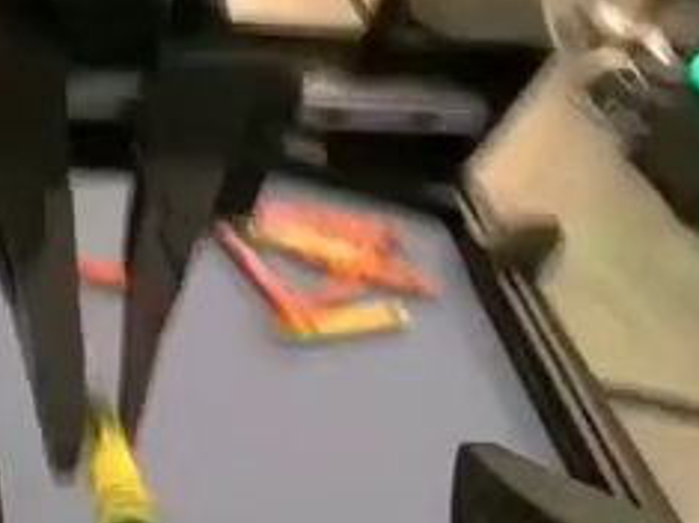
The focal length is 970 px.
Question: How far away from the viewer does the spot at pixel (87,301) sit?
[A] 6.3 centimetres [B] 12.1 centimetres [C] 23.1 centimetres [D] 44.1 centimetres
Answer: [D] 44.1 centimetres

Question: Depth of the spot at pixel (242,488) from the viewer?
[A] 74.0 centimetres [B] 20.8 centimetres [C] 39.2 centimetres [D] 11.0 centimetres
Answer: [C] 39.2 centimetres

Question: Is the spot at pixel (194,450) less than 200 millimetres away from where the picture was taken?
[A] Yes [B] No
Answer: [B] No

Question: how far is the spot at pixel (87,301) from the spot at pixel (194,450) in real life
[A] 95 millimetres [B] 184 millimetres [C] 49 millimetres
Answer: [A] 95 millimetres

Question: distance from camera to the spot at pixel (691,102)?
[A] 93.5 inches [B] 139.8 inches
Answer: [B] 139.8 inches

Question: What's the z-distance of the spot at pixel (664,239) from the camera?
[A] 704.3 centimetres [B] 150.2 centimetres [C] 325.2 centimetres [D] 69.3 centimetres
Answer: [C] 325.2 centimetres

